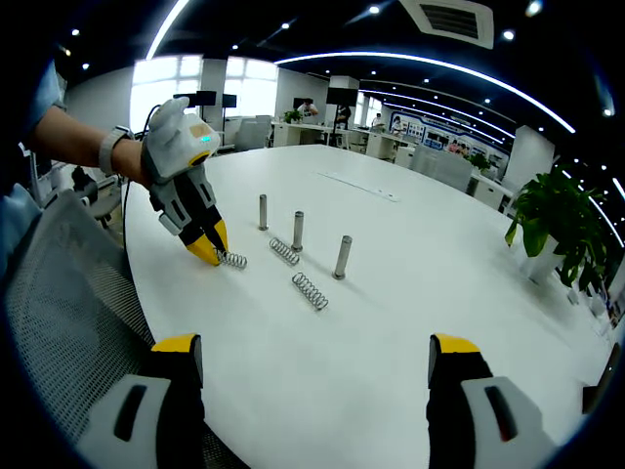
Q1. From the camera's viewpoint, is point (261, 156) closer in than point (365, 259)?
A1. no

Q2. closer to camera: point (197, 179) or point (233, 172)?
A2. point (197, 179)

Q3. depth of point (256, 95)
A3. about 400.3 centimetres

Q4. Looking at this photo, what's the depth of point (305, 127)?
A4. about 333.8 centimetres

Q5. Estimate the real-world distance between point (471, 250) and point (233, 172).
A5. about 69.9 centimetres

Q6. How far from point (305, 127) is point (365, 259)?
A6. about 370.3 centimetres

